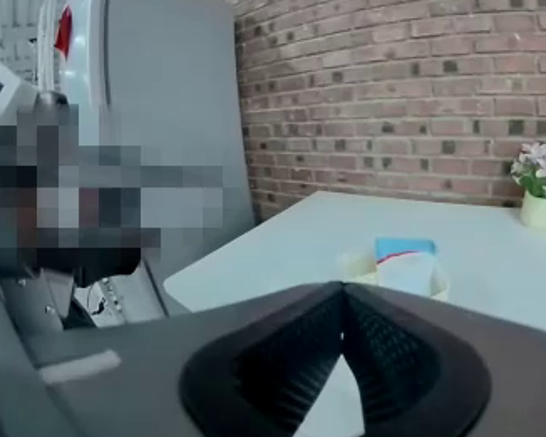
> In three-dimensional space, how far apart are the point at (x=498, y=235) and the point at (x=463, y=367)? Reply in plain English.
Around 58.4 cm, point to point.
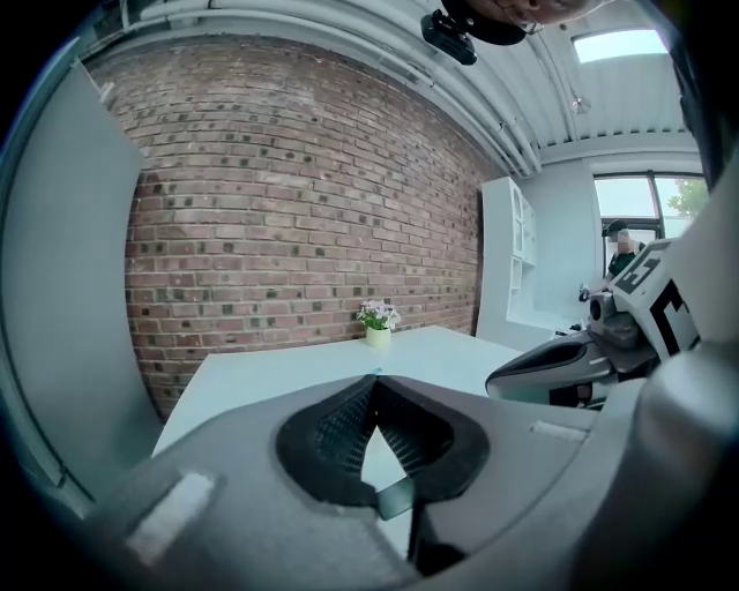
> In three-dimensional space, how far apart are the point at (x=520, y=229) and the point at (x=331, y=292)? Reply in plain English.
Around 155.7 cm, point to point.
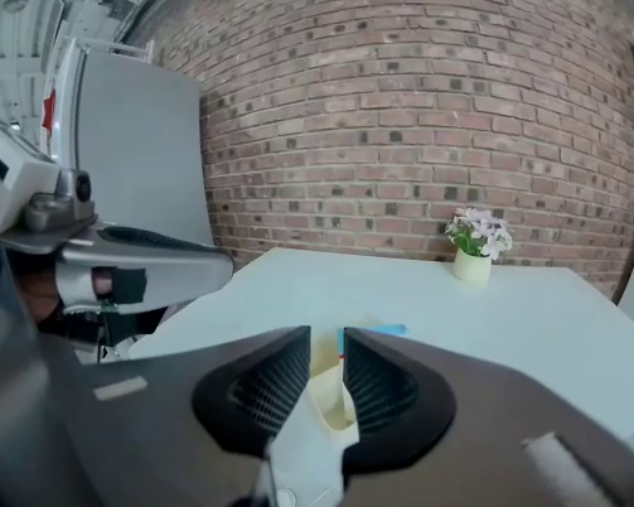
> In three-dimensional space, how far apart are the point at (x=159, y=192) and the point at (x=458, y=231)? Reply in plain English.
Around 97.9 cm, point to point.
